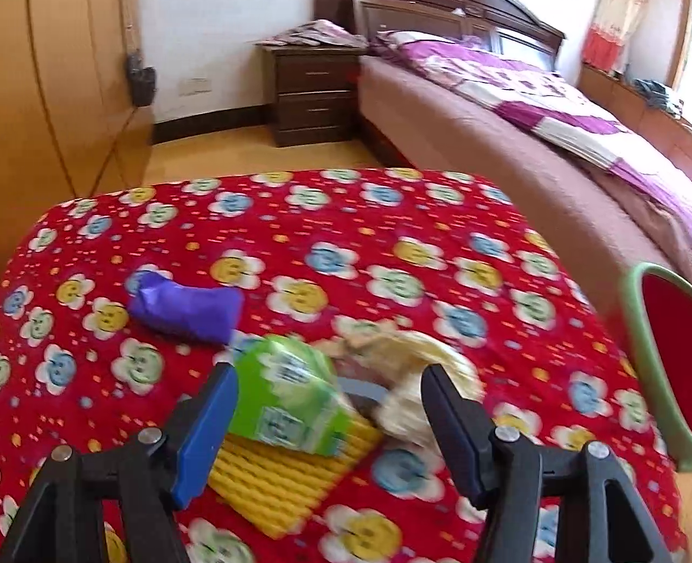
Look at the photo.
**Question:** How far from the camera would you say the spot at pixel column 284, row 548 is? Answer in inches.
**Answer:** approx. 4.8 inches

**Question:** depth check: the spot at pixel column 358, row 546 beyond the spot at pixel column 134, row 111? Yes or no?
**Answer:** no

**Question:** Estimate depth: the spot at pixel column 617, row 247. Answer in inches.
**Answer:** approx. 21.4 inches

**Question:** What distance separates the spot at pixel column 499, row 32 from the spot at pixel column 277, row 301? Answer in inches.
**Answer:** approx. 98.8 inches

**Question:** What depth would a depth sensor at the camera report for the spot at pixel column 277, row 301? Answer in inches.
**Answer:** approx. 9.0 inches

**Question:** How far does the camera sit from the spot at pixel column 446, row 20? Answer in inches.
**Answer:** approx. 58.3 inches

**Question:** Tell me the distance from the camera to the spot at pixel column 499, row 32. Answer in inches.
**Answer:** approx. 65.1 inches

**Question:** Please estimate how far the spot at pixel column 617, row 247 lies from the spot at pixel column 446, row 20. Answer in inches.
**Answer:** approx. 69.1 inches

